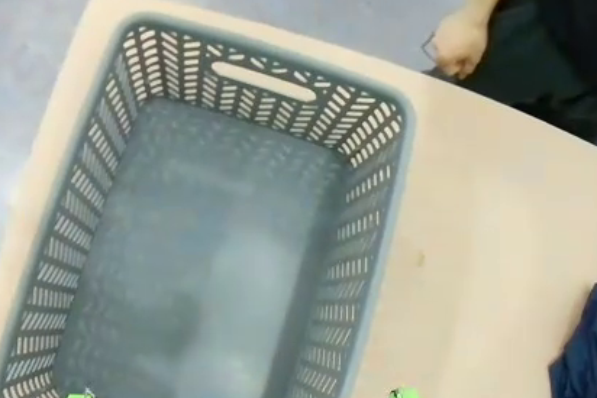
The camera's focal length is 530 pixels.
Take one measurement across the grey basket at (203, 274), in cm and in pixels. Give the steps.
Real size ≈ 22.4 cm
Edges: (49, 211), (370, 316)
Size in pixels = √((370 - 49)² + (316 - 211)²) = 338 px
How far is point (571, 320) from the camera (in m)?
0.468
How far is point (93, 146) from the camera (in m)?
0.373
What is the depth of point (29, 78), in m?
1.363
